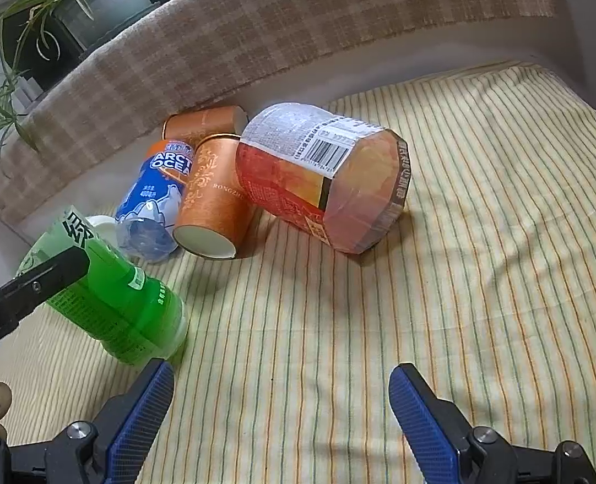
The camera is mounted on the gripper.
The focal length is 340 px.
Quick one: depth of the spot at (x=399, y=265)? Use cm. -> Depth: 21 cm.
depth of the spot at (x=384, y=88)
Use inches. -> It's about 13 in away.
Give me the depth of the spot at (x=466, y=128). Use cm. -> Around 26 cm.
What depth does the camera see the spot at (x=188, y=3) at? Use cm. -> 28 cm or so.
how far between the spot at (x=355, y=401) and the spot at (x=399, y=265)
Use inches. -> Around 3 in.
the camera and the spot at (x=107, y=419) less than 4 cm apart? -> No
